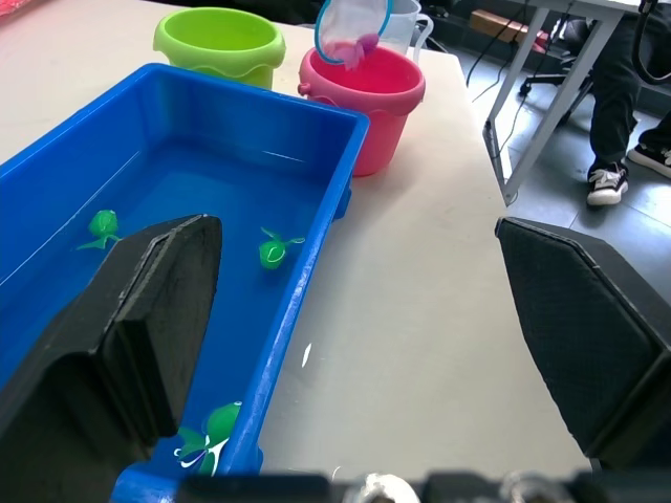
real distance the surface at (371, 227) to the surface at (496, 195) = 15.5 cm
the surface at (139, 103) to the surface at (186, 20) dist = 8.7 cm
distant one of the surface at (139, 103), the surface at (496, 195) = The surface at (496, 195)
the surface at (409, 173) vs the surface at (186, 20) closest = The surface at (186, 20)
